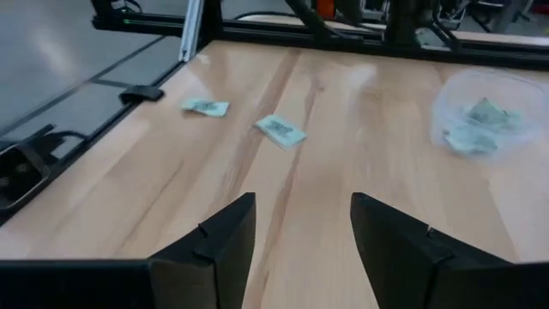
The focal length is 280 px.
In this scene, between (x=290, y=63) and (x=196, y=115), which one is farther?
(x=290, y=63)

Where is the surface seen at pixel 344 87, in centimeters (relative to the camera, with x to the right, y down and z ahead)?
(10.2, -10.3, 41.4)

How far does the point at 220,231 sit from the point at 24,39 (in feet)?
12.744

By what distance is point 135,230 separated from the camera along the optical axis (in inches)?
9.12

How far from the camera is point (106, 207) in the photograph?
0.819ft

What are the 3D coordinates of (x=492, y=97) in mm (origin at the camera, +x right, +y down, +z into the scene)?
(310, -84, 393)

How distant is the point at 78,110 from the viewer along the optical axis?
73.33 inches

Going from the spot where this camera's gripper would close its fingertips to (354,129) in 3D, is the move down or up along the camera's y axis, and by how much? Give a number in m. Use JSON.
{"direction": "up", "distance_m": 0.052}

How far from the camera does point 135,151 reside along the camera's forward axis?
305mm

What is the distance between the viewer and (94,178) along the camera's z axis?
0.276m

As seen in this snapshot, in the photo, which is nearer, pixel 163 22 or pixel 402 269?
pixel 402 269

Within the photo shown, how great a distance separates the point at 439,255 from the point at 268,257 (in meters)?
0.170

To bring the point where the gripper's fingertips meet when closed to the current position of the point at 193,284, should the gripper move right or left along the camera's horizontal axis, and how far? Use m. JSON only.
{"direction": "left", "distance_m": 0.025}

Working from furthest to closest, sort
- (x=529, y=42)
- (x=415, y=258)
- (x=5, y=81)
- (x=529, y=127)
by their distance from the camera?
(x=5, y=81) → (x=529, y=42) → (x=529, y=127) → (x=415, y=258)

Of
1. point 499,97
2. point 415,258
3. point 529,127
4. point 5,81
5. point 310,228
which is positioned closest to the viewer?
point 415,258

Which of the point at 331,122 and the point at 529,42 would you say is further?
the point at 529,42

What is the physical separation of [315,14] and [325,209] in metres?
0.385

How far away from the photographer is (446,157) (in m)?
0.300

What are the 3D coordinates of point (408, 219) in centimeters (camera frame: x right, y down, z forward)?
(3.9, 1.8, 8.0)

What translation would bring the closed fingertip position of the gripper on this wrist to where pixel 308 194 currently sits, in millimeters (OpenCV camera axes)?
(20, 17, 152)

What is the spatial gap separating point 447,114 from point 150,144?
0.370 metres

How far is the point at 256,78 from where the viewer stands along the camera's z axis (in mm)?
434

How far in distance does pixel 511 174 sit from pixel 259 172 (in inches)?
10.15

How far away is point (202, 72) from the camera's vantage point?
1.471ft

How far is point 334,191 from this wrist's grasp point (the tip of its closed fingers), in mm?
162

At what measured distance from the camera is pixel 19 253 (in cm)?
21.6

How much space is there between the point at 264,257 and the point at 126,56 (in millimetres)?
2791
